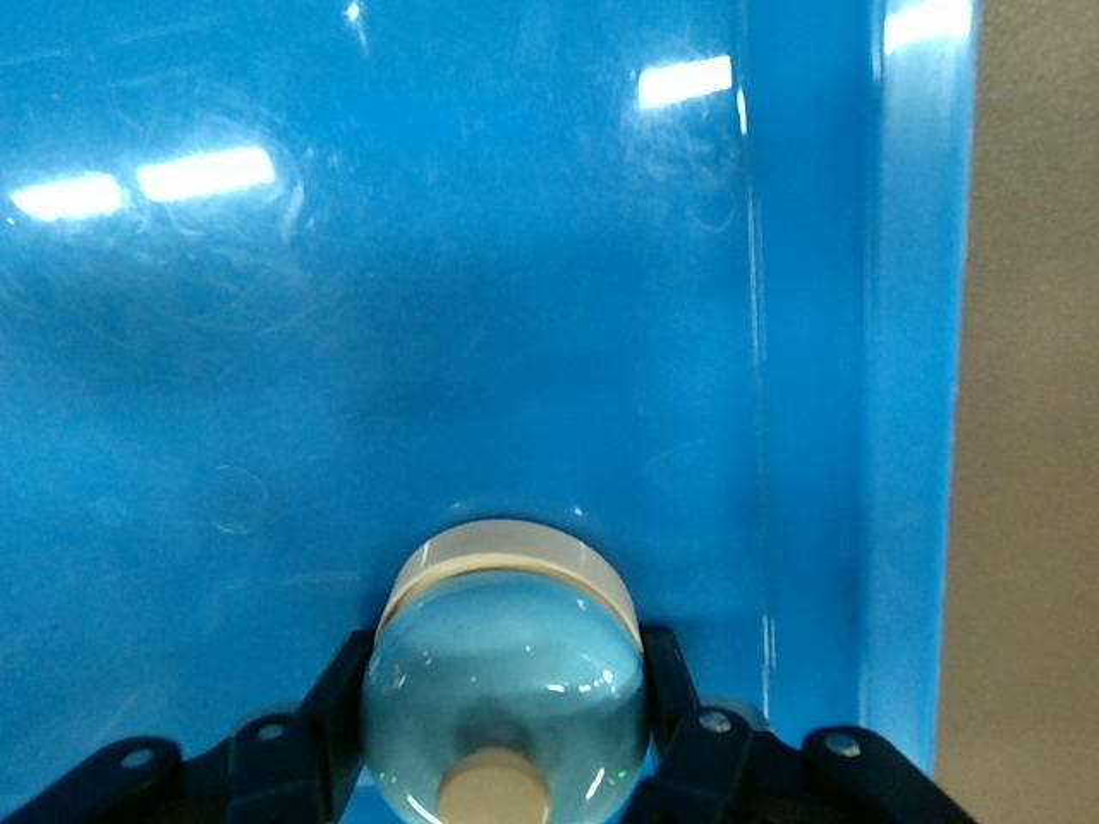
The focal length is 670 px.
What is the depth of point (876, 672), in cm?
12.0
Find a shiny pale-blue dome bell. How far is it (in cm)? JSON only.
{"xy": [507, 660], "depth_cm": 11.8}
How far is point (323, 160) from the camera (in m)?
0.123
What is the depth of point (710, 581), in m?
0.146
